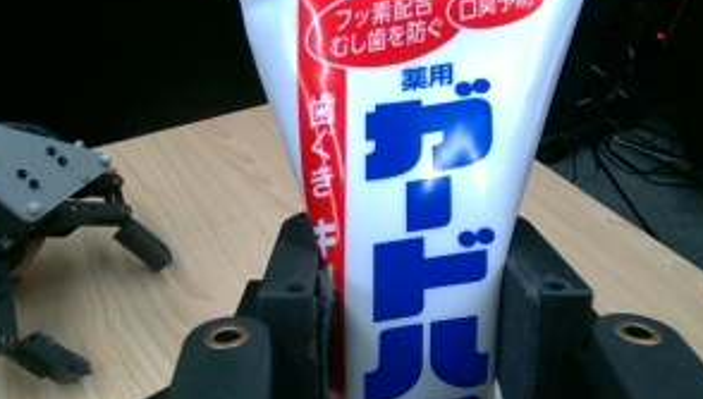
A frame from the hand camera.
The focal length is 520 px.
Looking at this photo, what's the depth of pixel (441, 383), in m? Just the number.

0.086

Quick one: depth of pixel (27, 373), in m? Just the number.

0.307

Is the toothpaste tube at (422, 223) farther from the camera than pixel (665, 56), or is it the other way around? If something is missing from the image, reply skip.

pixel (665, 56)

